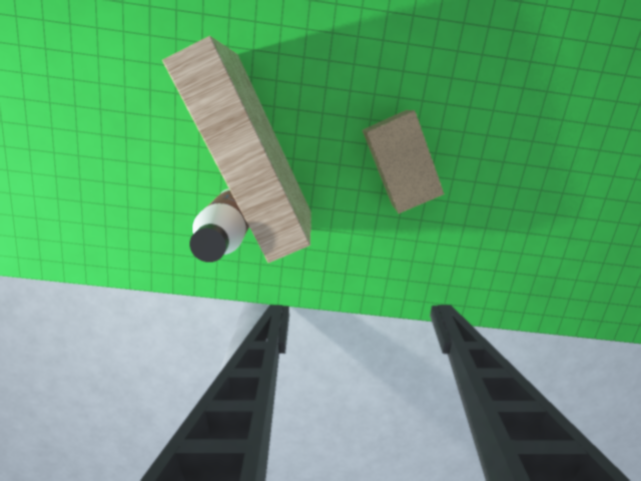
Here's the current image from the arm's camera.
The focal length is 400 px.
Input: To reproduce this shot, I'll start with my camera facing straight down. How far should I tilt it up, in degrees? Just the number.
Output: 19
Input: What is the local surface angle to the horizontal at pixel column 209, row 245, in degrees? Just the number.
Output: 0
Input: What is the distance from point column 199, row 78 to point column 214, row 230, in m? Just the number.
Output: 0.116
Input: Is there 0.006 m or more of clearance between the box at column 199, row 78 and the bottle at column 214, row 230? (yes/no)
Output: yes
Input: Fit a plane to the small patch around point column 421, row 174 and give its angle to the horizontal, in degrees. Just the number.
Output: 0
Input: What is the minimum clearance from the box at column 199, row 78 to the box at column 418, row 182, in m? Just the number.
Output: 0.086
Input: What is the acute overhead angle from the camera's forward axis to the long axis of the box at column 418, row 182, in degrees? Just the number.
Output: 21
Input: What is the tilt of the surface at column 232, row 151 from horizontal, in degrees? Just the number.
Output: 0
